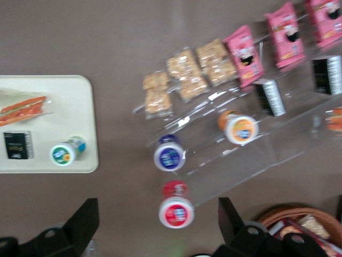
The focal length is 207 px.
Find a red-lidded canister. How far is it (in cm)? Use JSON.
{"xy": [176, 210], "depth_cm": 35.3}
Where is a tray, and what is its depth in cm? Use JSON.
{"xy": [80, 101], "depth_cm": 53.7}
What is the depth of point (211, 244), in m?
0.65
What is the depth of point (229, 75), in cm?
46.9
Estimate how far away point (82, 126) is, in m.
0.55
